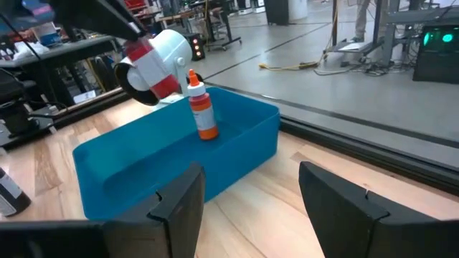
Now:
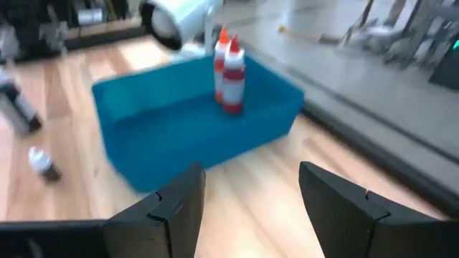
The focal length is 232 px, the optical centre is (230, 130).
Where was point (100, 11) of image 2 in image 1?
[93, 92]
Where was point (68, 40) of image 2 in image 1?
[56, 118]
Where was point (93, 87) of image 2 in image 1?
[74, 150]
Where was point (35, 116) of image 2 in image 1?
[22, 195]
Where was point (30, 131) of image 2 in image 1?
[18, 210]
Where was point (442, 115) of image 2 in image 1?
[437, 107]
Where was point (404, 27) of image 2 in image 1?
[373, 38]
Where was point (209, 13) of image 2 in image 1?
[178, 61]
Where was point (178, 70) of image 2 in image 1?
[157, 118]
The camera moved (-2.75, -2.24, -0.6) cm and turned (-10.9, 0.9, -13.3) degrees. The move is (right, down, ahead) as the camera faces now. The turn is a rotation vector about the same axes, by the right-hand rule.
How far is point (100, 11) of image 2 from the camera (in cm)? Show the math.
In image 1: (93, 92)
Lens distortion: small
With the camera's turn undone = (93, 92) rotated by (10.9, -0.9, 13.3) degrees = (98, 10)
Disparity in x = 98 - 100 = -2 px, too small to triangulate
Depth ≈ 328.2 cm
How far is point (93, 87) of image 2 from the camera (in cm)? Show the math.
In image 1: (74, 150)
Lens distortion: small
With the camera's turn undone = (74, 150) rotated by (10.9, -0.9, 13.3) degrees = (71, 68)
Disparity in x = 71 - 93 = -22 px
Pixels from centre = 71 - 230 = -159 px
Depth = (focal length × move right - pixels from centre × move ahead) / disparity = (232 × (-2.75) - (-159) × (-0.6)) / (-22) = (-638 - 95.4) / (-22) = -733.4 / (-22) = 33.3 cm
